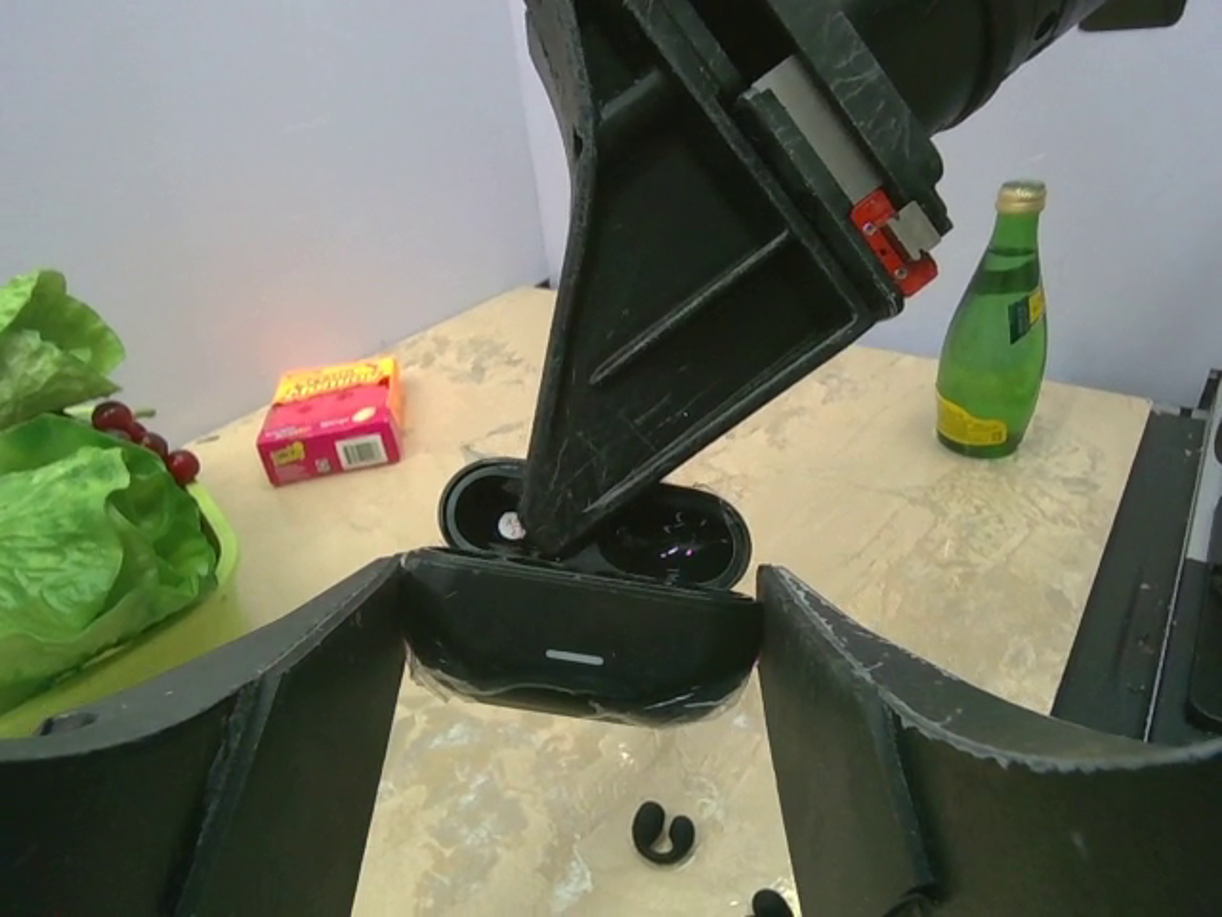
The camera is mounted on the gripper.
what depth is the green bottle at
49.6 cm.
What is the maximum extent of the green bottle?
18.6 cm.
